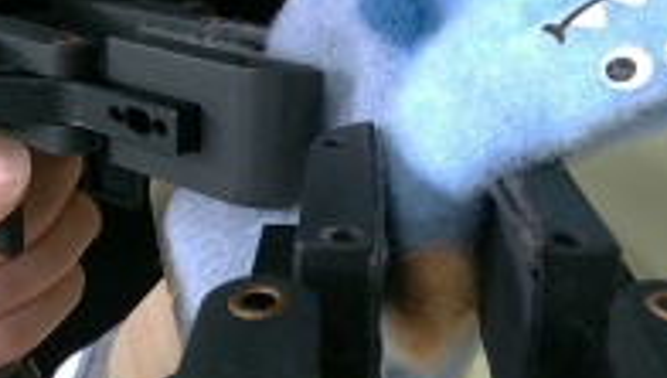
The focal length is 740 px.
Query: Please estimate how far the spot at pixel [658, 165] lies from the spot at pixel [365, 304]. In inches, please. Round it.
Result: 8 inches
Query: Depth of the spot at pixel [501, 114] from the viewer in inches? Round it.
Result: 3 inches
Query: I'm checking: the spot at pixel [481, 212] further than 2 inches from the camera?
Result: yes
Query: What depth does the camera see the spot at pixel [658, 165] at in inches? Round it.
Result: 9 inches
Query: What's the distance from my viewpoint to the spot at pixel [365, 304] in inches? Round it.
Result: 3 inches
Query: depth from camera for the spot at pixel [529, 8]
In inches, please. Round it.
Result: 3 inches
Query: I'd like to know the distance between the spot at pixel [457, 11] and the spot at pixel [481, 212]. In inches, please. Round it.
Result: 1 inch
